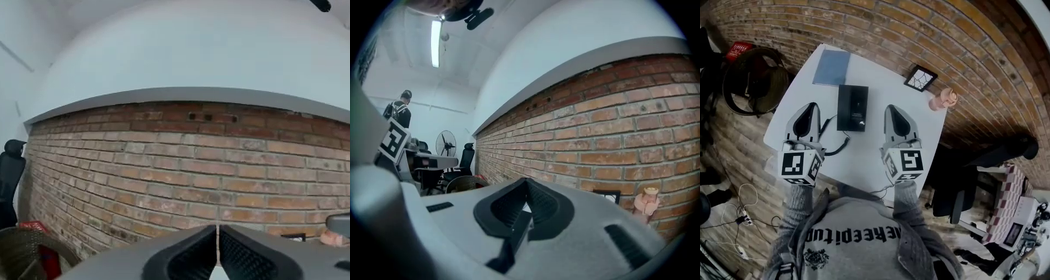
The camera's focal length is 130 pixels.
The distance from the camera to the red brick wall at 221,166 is 48 cm.
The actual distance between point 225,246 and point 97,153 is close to 81 cm.
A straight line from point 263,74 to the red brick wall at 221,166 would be 42 cm long.
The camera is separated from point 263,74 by 42 cm.
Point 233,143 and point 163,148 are 30 cm apart.
